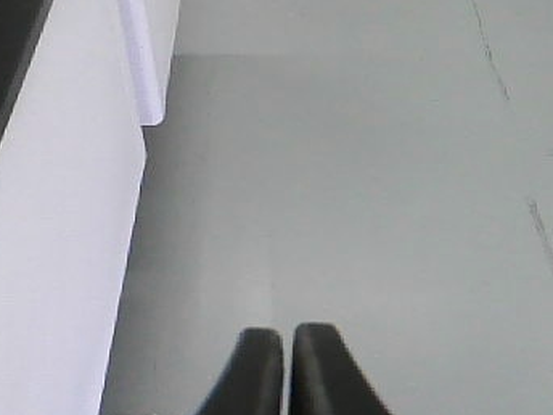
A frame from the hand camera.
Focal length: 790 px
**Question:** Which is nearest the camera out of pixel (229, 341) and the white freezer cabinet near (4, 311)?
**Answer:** The white freezer cabinet near (4, 311).

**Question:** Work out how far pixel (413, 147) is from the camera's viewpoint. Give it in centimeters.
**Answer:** Approximately 161.4 centimeters.

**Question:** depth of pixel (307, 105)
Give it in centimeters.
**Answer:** Approximately 170.5 centimeters.

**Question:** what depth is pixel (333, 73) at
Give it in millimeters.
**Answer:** Approximately 1780 millimeters.

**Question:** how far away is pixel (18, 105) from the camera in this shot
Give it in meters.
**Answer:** Approximately 0.605 meters.

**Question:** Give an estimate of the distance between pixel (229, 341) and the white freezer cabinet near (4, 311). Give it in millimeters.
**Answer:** Approximately 662 millimeters.

